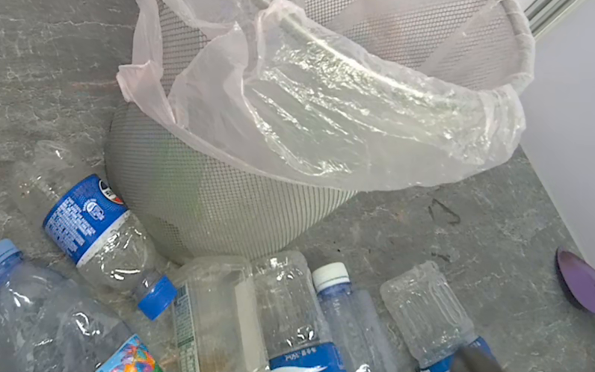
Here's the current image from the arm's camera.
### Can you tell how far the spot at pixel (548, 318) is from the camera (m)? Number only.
0.69

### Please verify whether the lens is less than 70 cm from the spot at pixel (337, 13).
yes

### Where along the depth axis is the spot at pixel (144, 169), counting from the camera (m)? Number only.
0.39

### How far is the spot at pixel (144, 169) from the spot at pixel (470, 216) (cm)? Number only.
47

